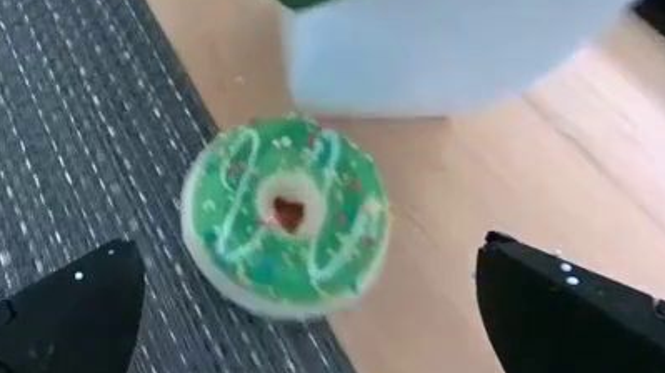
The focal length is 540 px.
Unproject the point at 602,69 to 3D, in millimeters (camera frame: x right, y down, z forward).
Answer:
(88, -39, 191)

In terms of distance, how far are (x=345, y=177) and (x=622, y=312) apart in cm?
6.6

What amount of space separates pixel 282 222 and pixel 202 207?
1.9 cm

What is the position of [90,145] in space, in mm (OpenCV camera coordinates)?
(-63, -11, 134)

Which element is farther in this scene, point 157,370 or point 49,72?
point 49,72

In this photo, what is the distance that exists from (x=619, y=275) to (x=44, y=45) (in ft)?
0.56

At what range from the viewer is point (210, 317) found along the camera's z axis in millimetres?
126

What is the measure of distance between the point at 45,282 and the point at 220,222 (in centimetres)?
4.6

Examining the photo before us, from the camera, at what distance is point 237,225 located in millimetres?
119

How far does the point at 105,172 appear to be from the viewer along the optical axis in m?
0.13

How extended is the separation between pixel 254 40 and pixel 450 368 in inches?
4.11

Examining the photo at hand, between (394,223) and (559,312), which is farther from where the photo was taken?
(394,223)

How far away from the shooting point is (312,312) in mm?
118

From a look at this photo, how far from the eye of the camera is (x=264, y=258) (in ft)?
0.39

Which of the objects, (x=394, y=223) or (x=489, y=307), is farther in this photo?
(x=394, y=223)

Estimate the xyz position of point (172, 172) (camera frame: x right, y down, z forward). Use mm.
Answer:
(-42, -4, 137)

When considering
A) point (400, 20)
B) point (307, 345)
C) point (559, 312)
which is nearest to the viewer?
point (559, 312)

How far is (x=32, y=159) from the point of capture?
129 millimetres

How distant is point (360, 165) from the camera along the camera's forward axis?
133 mm

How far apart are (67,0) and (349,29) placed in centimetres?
9.3

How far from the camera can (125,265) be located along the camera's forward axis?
0.09 m

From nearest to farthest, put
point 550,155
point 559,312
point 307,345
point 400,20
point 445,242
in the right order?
point 559,312
point 400,20
point 307,345
point 445,242
point 550,155

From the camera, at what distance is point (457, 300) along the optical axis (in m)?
0.14
